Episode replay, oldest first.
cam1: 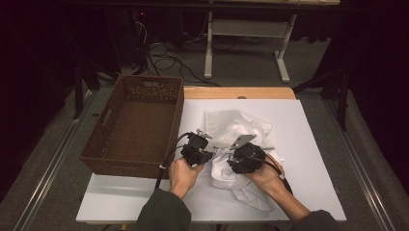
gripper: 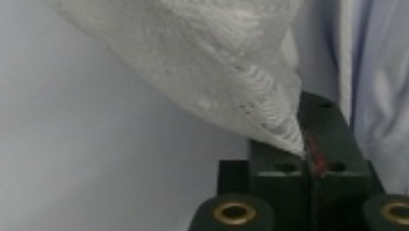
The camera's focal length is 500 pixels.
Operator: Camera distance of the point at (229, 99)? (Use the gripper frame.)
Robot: 9.3 cm
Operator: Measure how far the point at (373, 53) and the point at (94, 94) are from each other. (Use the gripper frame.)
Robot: 8.7 cm
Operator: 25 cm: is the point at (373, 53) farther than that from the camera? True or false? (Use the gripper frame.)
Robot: false
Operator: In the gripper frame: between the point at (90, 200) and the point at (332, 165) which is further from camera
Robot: the point at (90, 200)
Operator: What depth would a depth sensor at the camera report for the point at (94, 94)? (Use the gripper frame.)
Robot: 16.2 cm
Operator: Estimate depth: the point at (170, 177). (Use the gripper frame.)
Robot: 15.8 cm
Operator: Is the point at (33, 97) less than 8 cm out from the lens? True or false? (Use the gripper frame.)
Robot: false
